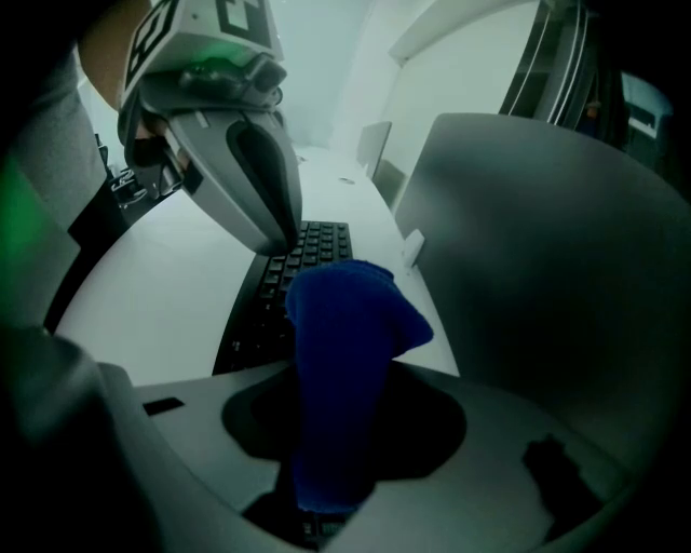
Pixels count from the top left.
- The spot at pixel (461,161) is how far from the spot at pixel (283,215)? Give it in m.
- 0.231m.
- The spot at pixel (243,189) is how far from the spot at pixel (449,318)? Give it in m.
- 0.234m.
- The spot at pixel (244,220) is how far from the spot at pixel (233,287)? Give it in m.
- 0.139m.
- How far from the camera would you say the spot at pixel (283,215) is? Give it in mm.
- 100mm.
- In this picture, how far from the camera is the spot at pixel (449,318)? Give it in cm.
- 18.1cm.
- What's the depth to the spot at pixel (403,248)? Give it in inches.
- 11.1in.
